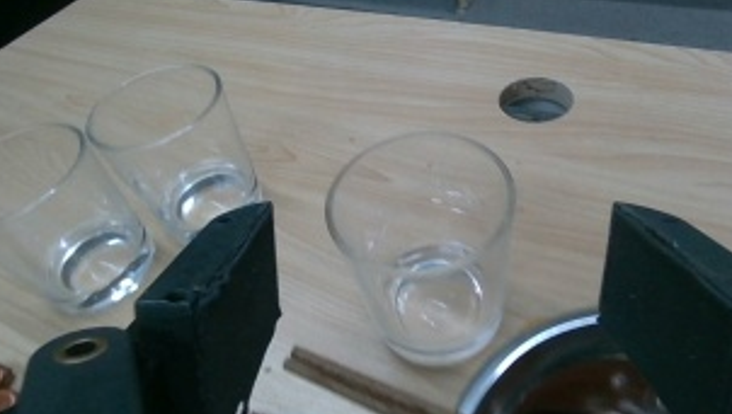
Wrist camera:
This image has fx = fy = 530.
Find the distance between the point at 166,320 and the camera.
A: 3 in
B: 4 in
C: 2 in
A
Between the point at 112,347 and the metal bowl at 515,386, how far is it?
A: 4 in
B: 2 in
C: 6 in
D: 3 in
C
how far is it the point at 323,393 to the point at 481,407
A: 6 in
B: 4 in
B
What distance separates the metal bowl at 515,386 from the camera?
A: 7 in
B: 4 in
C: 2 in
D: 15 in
A
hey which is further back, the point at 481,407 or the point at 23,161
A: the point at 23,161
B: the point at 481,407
A
